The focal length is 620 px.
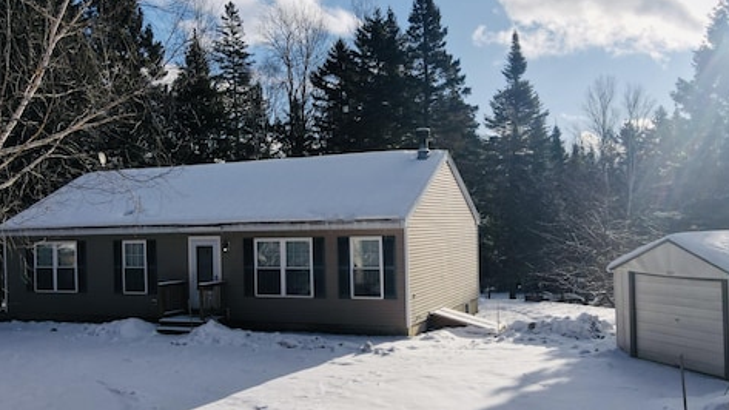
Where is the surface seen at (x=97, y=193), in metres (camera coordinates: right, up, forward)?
(-8.00, 0.35, 18.42)

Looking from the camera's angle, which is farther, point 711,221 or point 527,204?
point 527,204

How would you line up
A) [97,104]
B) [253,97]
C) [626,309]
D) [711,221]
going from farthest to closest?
[253,97]
[711,221]
[626,309]
[97,104]

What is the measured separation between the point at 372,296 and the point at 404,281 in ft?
2.81

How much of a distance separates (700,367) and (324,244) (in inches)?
307

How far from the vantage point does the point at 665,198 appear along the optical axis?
29.2 metres

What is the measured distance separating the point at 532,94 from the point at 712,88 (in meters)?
16.0

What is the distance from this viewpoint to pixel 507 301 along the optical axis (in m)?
26.7

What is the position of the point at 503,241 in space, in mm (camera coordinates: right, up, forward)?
(7958, -2090, 36119)

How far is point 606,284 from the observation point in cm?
2535

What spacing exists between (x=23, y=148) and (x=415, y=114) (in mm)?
25963

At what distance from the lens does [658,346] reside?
1068 centimetres

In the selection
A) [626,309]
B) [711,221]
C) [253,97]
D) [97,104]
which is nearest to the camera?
[97,104]

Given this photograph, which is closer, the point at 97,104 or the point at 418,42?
the point at 97,104

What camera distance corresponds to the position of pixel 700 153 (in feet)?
87.4

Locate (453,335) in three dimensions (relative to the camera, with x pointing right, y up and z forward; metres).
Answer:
(1.99, -2.91, 13.93)

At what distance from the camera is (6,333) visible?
15607 millimetres

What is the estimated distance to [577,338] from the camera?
1372 cm

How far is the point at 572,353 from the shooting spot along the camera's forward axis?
11.8 meters

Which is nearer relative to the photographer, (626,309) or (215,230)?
(626,309)

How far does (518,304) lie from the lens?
24.3 meters

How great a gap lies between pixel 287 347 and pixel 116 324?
5.00 m

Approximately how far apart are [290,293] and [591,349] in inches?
262
